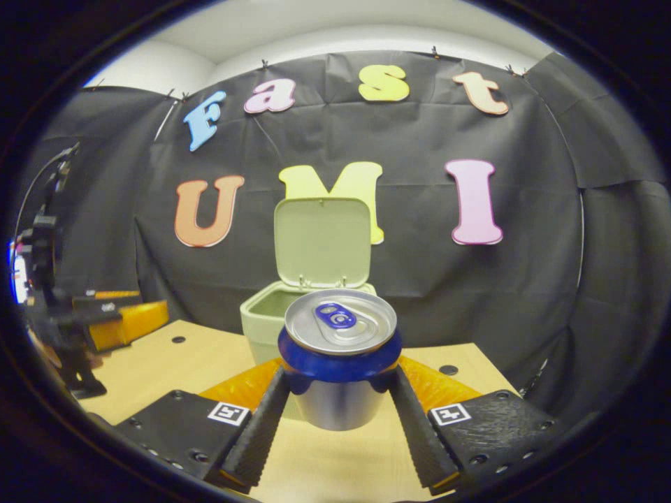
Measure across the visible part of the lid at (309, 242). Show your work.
Actual size ≈ 18.7 cm
Endpoints: (275, 242), (370, 242)
Size in pixels = 370 − 275 = 95 px
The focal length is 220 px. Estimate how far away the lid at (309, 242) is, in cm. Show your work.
Distance from the camera = focal length × actual size ÷ size in pixels = 220 × 18.7 ÷ 95 = 43.3 cm
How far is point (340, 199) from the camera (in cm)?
40.4
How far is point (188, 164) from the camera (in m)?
0.67
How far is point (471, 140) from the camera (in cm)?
52.9
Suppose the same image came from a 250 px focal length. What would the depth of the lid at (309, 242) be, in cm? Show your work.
Distance from the camera = focal length × actual size ÷ size in pixels = 250 × 18.7 ÷ 95 = 49.2 cm
